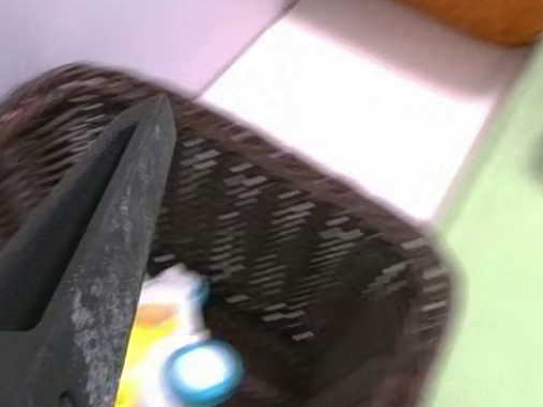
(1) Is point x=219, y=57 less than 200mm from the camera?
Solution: nope
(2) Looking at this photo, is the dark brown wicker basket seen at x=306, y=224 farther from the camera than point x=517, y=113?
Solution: nope
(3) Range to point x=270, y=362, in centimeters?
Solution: The depth is 33.8cm.
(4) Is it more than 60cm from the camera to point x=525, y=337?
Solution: nope
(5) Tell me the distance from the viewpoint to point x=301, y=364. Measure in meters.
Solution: Around 0.336m.
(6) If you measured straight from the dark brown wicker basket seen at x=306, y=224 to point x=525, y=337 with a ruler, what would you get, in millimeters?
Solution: About 146mm, straight-line.
